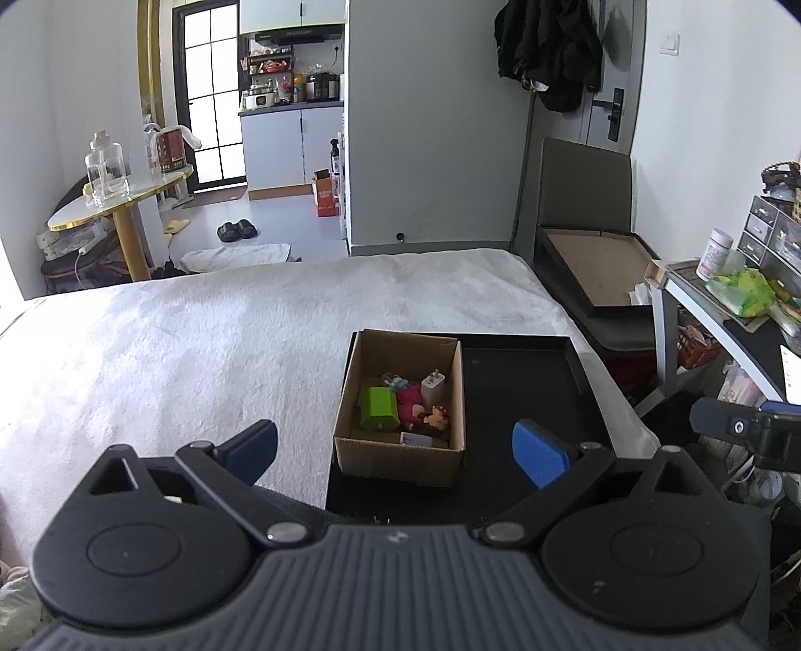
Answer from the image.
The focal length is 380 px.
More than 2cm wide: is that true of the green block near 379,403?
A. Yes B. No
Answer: A
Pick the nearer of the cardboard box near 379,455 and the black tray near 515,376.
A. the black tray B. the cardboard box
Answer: B
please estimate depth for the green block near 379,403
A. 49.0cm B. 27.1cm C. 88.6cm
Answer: A
